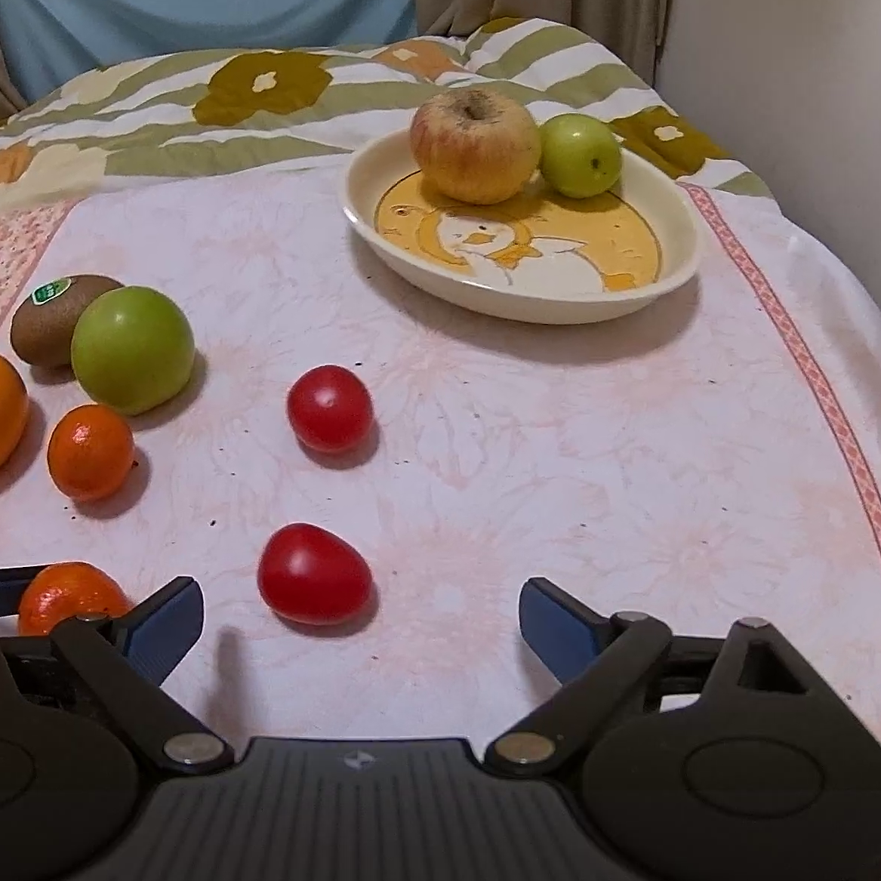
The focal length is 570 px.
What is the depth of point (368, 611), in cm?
17.9
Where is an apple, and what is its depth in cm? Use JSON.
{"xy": [474, 143], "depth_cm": 25.5}
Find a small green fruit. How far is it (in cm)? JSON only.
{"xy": [579, 156], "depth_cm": 27.3}
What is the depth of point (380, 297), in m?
0.27
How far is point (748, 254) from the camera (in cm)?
28.4
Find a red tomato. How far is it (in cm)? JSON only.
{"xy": [315, 576], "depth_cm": 16.6}
